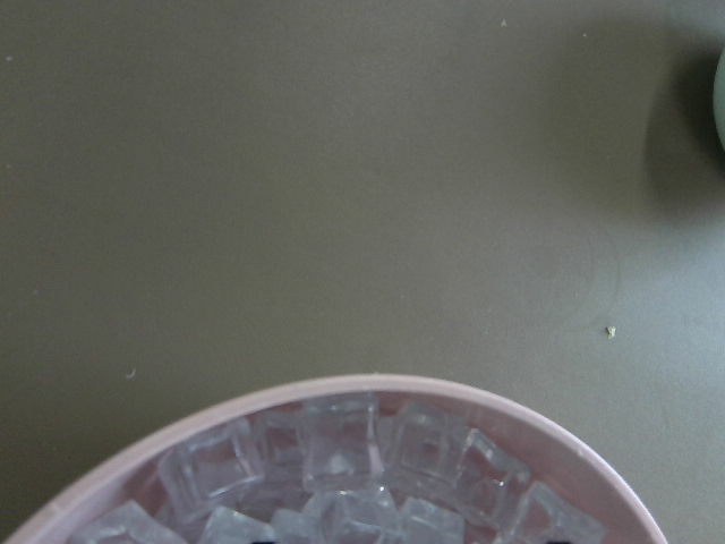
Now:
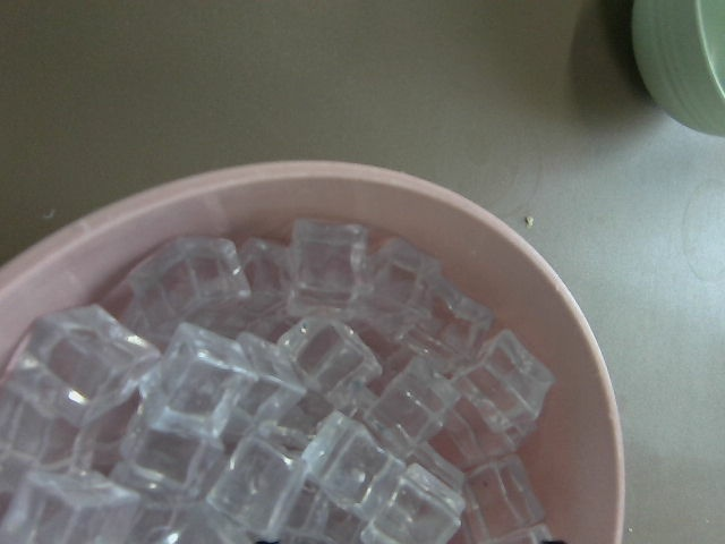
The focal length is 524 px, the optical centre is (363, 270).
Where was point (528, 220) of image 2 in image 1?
[609, 330]
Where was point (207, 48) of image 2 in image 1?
[268, 204]
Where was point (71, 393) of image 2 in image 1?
out of view
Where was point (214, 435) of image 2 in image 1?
out of view
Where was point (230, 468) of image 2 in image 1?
out of view
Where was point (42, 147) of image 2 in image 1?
[124, 314]
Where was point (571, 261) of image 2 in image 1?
[665, 369]
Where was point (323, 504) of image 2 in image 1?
out of view
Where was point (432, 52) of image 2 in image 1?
[489, 172]
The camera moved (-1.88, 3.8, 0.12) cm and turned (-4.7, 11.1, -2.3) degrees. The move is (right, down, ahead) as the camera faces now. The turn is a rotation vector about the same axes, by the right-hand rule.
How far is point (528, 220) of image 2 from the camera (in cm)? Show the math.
Same point in image 1: (609, 330)
Lens distortion: small
Without the rotation = (609, 330) rotated by (4.7, -11.1, 2.3) degrees = (491, 291)
Shift in y = 291 - 220 = 71 px
Pixels from centre = 291 - 270 = 21 px
Depth = (focal length · move down - pixels from centre · move ahead) / shift = (524 · 3.8 - 21 · 0.12) / 71 = (1991.2 - 2.52) / 71 = 1988.68 / 71 = 28.0 cm
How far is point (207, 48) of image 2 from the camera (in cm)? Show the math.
Same point in image 1: (268, 204)
Lens distortion: small
Without the rotation = (268, 204) rotated by (4.7, -11.1, 2.3) degrees = (159, 148)
Shift in y = 148 - 48 = 100 px
Pixels from centre = 148 - 270 = -122 px
Depth = (focal length · move down - pixels from centre · move ahead) / shift = (524 · 3.8 - (-122) · 0.12) / 100 = (1991.2 - (-14.64)) / 100 = 2005.84 / 100 = 20.1 cm
